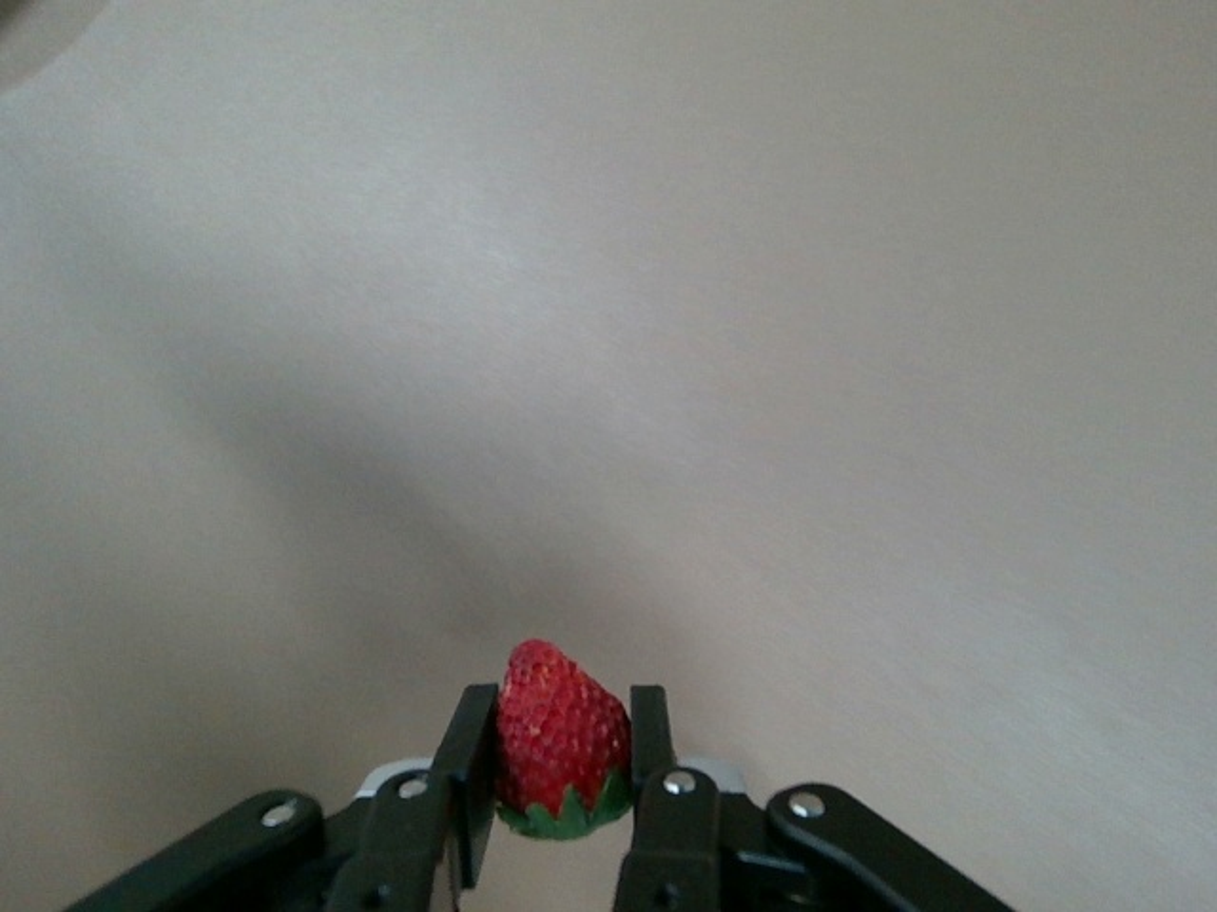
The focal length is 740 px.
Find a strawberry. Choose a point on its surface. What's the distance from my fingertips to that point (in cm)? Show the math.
Where the fingertips would meet: at (564, 726), depth: about 16.4 cm
Strawberry: at (561, 730), depth: about 13.6 cm
Ahead = object depth - fingertip depth = 13.6 - 16.4 = -2.8 cm
Right of the fingertips: about 0.1 cm
Down from the fingertips: about -0.9 cm
Distance = sqrt(ahead^2 + right^2 + down^2) = sqrt((-2.8)^2 + 0.1^2 + (-0.9)^2) = 2.9 cm
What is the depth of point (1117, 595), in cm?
20.6
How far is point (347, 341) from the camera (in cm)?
25.8
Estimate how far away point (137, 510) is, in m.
0.260
